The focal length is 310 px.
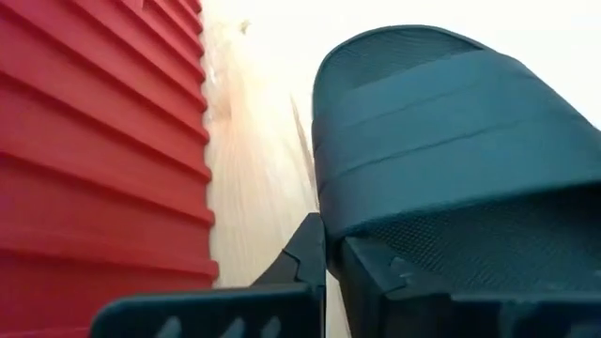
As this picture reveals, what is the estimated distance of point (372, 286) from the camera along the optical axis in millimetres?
66

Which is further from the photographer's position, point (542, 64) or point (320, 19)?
point (320, 19)

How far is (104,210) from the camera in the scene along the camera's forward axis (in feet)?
0.414

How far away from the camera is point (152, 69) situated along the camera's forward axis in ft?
0.607

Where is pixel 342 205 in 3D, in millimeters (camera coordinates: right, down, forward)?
(13, 11, 100)

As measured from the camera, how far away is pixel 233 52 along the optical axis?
247mm

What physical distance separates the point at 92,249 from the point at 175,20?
0.593 ft

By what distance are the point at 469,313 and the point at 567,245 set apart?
0.316 ft

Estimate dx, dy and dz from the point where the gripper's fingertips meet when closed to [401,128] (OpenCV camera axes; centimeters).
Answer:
(2.6, -3.5, 0.1)

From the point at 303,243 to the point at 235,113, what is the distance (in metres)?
0.161

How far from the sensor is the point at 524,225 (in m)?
0.103

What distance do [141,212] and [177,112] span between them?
75 millimetres

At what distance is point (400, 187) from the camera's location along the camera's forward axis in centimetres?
9.8

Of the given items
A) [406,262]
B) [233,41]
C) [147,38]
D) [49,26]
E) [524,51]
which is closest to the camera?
[406,262]

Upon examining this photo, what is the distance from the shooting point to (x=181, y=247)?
0.521ft

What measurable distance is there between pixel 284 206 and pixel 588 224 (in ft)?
0.428

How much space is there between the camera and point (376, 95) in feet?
0.392

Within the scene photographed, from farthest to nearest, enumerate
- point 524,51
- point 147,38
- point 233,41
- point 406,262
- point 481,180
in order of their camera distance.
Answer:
point 233,41 > point 147,38 > point 524,51 > point 481,180 > point 406,262

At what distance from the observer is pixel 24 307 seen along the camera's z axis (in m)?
0.092

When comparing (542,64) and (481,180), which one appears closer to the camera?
(481,180)

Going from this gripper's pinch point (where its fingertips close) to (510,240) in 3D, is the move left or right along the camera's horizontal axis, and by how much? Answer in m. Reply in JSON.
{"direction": "right", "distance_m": 0.061}

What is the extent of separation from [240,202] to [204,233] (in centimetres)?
2.8

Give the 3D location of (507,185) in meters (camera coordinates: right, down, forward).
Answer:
(0.064, 0.004, 0.095)

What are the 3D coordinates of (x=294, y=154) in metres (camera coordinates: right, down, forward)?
(-0.005, -0.011, 0.186)

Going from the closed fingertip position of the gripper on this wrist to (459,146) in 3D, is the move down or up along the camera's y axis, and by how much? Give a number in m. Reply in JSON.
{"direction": "up", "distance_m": 0.028}

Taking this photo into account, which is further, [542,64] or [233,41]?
[233,41]

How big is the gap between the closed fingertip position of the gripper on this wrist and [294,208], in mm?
64
